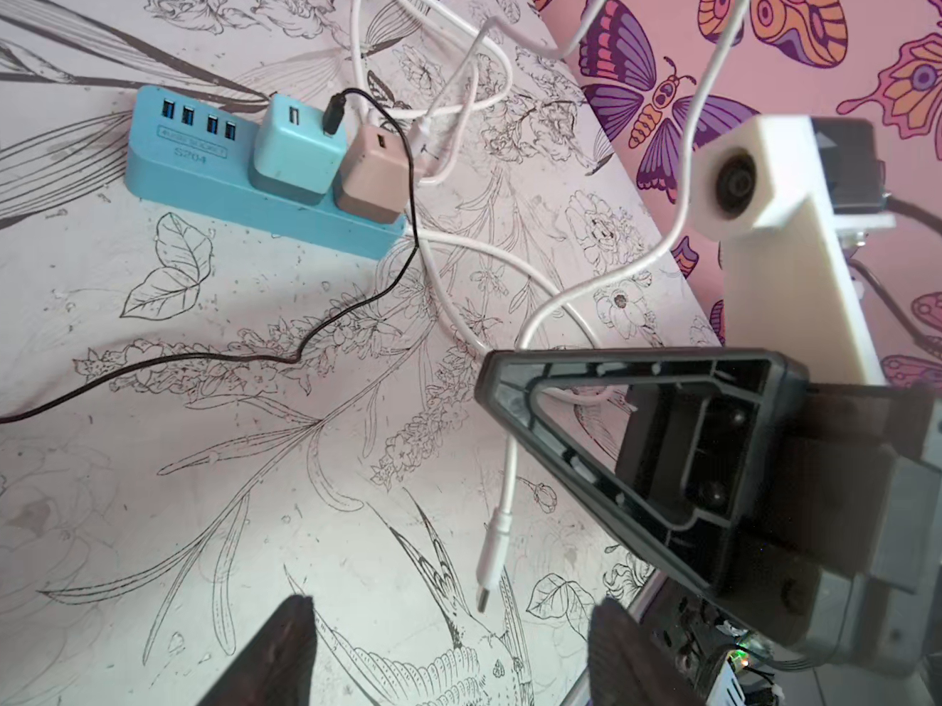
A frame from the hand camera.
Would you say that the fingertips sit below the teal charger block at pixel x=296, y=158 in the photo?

yes

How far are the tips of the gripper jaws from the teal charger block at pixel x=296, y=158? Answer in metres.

0.234 metres

